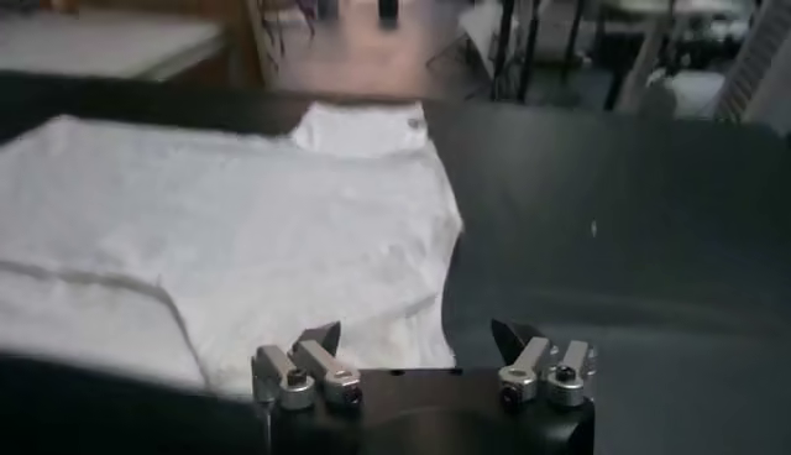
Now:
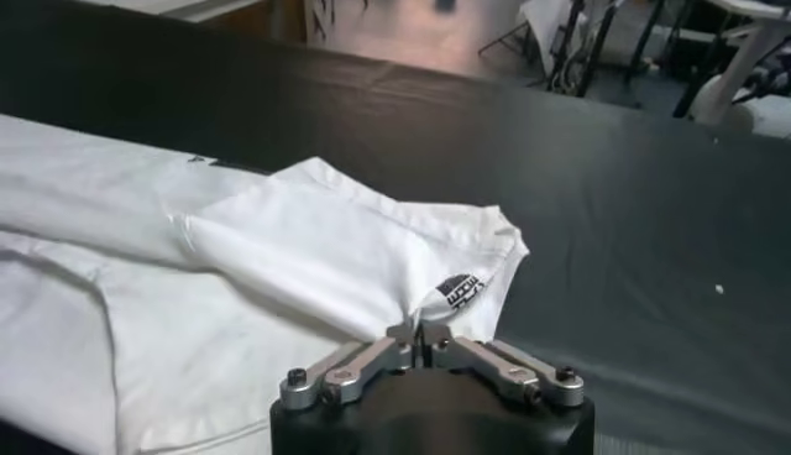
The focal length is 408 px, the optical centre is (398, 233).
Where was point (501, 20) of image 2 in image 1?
[442, 33]
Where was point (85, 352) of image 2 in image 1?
[163, 329]
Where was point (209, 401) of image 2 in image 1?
[256, 343]
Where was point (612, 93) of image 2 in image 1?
[551, 88]
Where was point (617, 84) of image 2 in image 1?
[555, 79]
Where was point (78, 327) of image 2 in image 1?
[152, 314]
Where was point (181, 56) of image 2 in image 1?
[167, 111]
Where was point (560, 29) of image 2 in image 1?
[494, 37]
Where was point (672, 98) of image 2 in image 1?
[603, 87]
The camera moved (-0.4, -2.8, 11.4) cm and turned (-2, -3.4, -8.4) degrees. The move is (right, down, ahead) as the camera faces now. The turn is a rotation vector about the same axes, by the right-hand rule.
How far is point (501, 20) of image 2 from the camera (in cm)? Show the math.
In image 1: (442, 33)
Lens distortion: small
Without the rotation = (442, 33) rotated by (2, 3.4, 8.4) degrees = (498, 24)
Parallax in y = 24 − 20 = 4 px, too small to triangulate
Depth by eye ≈ 398.2 cm
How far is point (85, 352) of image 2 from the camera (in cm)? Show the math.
In image 1: (163, 329)
Lens distortion: small
Without the rotation = (163, 329) rotated by (2, 3.4, 8.4) degrees = (186, 279)
Parallax in x = 186 − 85 = 101 px
Pixels from centre = 186 − 398 = -212 px
Depth = (focal length × move right − pixels from centre × move ahead) / parallax = (408 × (-0.4) − (-212) × 11.4) / 101 = (-163.2 − (-2416.8)) / 101 = 2253.6 / 101 = 22.3 cm
